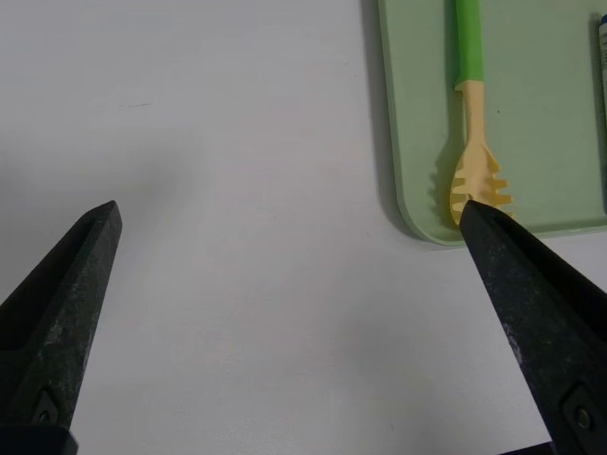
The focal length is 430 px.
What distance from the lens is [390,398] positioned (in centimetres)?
27.4

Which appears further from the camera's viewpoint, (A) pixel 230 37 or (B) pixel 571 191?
(B) pixel 571 191

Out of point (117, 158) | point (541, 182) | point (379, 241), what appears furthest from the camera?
point (541, 182)

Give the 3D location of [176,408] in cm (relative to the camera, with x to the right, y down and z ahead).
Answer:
(-7.0, 10.0, 23.0)

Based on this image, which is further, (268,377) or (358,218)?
(358,218)

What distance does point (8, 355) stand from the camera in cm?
6.5

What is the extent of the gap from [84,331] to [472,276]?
263 mm

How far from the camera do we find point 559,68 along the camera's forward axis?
0.326 meters

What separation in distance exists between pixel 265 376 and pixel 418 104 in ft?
0.636

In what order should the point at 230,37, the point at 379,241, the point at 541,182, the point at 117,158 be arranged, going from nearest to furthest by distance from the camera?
the point at 117,158, the point at 230,37, the point at 379,241, the point at 541,182

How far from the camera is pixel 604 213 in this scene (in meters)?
0.336

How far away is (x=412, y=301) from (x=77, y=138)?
0.220 metres

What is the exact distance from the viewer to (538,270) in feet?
0.316

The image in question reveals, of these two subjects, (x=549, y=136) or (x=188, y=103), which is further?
(x=549, y=136)

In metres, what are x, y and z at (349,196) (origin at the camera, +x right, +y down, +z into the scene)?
(0.027, -0.019, 0.269)

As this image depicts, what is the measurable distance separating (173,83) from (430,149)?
165 mm

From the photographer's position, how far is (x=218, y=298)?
0.787 ft

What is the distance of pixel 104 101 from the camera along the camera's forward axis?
0.222 m

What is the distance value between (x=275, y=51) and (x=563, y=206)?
22.7 centimetres

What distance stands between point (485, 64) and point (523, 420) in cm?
24.1

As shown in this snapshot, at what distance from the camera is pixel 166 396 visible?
0.748 ft

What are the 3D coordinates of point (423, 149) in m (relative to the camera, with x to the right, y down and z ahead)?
(0.075, -0.050, 0.286)

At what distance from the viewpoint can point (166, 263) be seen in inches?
9.08
